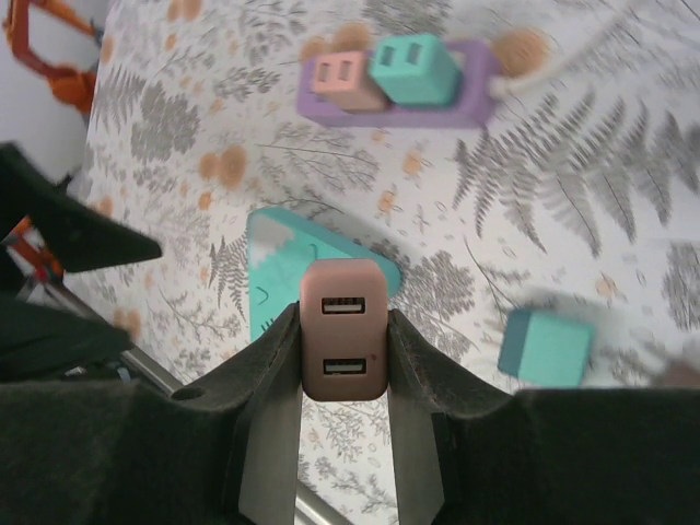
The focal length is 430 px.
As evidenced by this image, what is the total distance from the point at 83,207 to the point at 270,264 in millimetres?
141

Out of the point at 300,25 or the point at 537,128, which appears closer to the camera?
the point at 537,128

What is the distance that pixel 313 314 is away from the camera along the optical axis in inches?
4.85

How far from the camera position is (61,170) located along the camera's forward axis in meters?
0.712

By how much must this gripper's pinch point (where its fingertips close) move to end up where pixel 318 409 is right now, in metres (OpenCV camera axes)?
(-0.027, 0.111, 0.225)

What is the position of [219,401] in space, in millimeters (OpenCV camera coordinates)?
(-21, 23, 69)

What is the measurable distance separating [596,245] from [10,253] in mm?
386

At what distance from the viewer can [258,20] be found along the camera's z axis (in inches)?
17.25

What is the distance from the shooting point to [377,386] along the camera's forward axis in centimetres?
12.5

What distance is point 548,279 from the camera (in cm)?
26.9

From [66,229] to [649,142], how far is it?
1.254 ft

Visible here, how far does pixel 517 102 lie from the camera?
0.931ft

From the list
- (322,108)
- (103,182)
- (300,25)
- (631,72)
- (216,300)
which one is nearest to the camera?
(631,72)

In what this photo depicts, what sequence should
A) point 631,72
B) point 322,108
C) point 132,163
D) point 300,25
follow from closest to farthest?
point 631,72, point 322,108, point 300,25, point 132,163

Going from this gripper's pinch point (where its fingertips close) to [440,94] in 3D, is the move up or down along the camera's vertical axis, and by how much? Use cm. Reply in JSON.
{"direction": "up", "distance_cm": 11.9}

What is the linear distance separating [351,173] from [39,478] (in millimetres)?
344

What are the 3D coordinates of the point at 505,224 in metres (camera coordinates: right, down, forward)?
(0.102, -0.024, 0.286)

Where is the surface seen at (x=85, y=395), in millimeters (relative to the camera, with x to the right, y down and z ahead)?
(-22, 11, 34)

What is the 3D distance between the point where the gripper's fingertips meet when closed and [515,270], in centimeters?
17.1

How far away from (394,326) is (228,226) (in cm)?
36.7

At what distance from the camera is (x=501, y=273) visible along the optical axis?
28.7 centimetres

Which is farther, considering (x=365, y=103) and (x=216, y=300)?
(x=216, y=300)

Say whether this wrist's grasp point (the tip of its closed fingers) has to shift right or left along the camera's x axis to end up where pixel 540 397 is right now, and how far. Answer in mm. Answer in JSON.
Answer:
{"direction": "right", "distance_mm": 17}

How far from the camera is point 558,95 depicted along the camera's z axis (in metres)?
0.269

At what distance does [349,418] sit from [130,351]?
1.153 feet

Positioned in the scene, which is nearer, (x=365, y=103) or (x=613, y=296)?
(x=613, y=296)

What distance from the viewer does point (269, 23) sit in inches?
16.85
